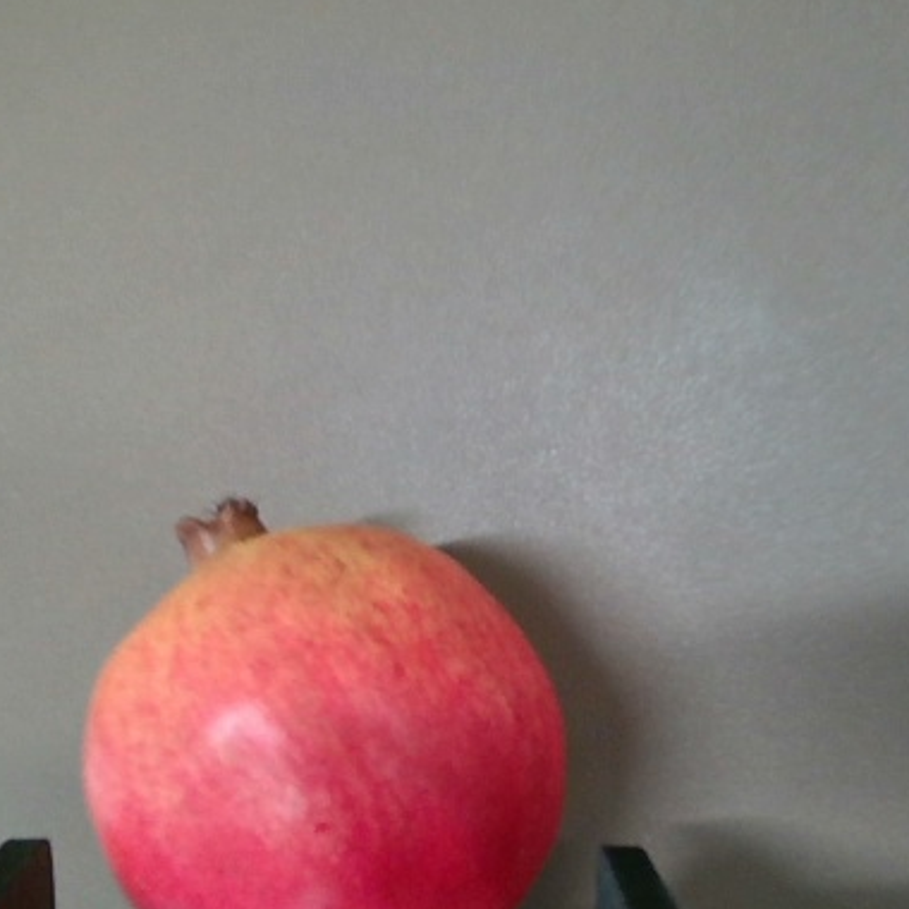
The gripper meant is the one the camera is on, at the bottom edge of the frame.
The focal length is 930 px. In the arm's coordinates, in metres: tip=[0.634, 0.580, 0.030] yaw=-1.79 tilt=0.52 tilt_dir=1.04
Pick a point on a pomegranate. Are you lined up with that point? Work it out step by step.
Pomegranate: pixel (324, 754)
Where the gripper would land: (335, 866)
Offset right in the image: about 0.019 m
Offset up in the image: about 0.028 m
Image right, in the arm's axes = (cos(yaw), sin(yaw)) = (cos(-1.79), sin(-1.79)) = (-0.217, -0.976)
Image up, in the arm's axes = (-sin(yaw), cos(yaw)) = (0.976, -0.217)
Move = offset right * image right + offset up * image up = 0.019 * (-0.217, -0.976) + 0.028 * (0.976, -0.217) = (0.023, -0.025) m
Goal = tip + move = (0.634, 0.580) + (0.023, -0.025) = (0.657, 0.555) m
Length of the move = sqrt(0.023^2 + (-0.025)^2) = 0.034 m
Lined up (within 0.02 m)? 0.034 >= 0.02, so no
